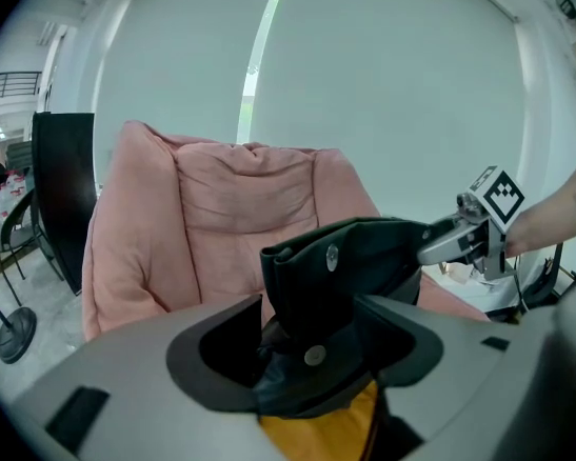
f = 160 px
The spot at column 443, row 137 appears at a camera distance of 19.1 in.
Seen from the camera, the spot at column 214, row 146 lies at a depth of 13.0 in.
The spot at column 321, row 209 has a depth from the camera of 18.7 in.
